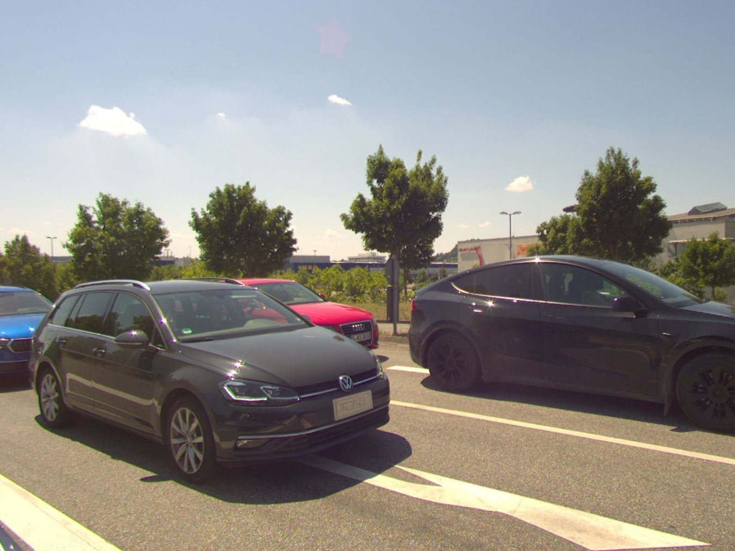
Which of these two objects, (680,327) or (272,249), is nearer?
(680,327)

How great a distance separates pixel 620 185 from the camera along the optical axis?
2629 centimetres

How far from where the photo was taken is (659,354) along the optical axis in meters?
4.82

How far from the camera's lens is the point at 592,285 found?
6598 mm

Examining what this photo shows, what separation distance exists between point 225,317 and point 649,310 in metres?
4.38

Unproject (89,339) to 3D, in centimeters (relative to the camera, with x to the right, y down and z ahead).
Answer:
(-250, 57, 512)

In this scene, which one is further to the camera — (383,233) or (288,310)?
(383,233)

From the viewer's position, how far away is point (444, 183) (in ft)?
95.0

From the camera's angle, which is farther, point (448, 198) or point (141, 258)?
point (141, 258)

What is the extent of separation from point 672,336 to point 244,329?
4.16m

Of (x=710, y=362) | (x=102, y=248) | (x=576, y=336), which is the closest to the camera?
(x=710, y=362)

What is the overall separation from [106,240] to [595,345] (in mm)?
41830

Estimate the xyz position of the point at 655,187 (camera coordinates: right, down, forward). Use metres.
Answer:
(15.38, -4.57, 27.25)

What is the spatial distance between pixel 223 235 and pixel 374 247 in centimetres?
1322

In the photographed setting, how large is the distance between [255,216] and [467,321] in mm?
32465

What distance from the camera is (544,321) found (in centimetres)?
564

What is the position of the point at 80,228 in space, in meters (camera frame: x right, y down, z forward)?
(-21.63, -3.49, 42.77)

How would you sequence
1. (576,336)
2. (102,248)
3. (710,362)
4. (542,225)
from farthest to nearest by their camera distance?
(102,248)
(542,225)
(576,336)
(710,362)

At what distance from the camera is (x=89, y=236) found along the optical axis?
41362mm

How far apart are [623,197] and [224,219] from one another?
25.6 metres

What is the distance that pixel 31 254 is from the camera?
6028 centimetres

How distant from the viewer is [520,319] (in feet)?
19.0

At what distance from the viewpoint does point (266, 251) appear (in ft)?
125
